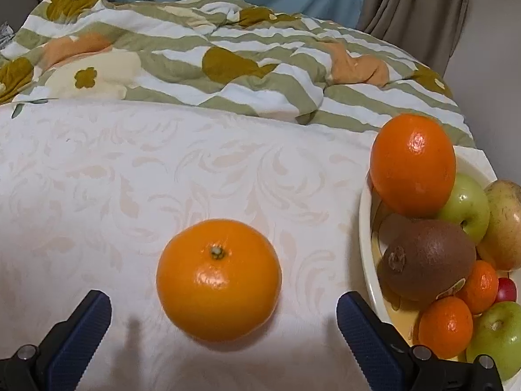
Q: Is a gripper opening of 0.1m wide enough to fit around the orange at (220, 276)? Reply YES or NO.
A: YES
Q: From the viewpoint of the camera, is the brown kiwi to the right or left of the orange at (220, 276)?
A: right
